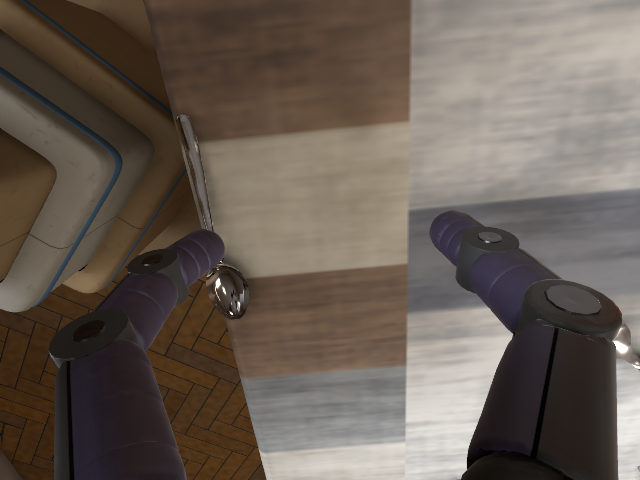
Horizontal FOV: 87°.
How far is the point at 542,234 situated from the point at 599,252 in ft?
0.153

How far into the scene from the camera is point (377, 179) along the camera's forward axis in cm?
21.2

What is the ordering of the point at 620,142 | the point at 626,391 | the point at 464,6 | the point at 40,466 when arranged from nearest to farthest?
the point at 464,6, the point at 620,142, the point at 626,391, the point at 40,466

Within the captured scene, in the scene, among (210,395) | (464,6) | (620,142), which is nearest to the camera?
(464,6)

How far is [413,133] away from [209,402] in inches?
55.17

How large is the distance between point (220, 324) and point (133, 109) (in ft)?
2.856

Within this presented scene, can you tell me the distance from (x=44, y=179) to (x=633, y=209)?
49.6 cm

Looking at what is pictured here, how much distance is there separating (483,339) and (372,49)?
225 millimetres

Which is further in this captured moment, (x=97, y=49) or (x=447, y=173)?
(x=97, y=49)

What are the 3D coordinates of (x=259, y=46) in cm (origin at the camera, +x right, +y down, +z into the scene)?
(-3.3, -10.5, 18.1)

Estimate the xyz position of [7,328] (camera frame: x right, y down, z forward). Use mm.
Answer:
(-1075, 304, 1153)

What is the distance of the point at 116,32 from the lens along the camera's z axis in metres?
0.585

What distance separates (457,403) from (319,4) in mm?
316

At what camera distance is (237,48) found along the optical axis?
0.181 m

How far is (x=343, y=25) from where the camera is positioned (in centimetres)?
17.8

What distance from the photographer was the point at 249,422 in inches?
53.61

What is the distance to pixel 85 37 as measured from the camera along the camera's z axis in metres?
0.457

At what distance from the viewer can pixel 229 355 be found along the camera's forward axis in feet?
3.995

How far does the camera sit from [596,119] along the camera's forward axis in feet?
0.654

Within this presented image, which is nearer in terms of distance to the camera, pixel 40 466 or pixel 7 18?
pixel 7 18

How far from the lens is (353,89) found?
191mm

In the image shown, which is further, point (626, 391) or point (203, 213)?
point (626, 391)

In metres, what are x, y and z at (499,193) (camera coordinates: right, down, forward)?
(0.116, -0.030, 0.217)
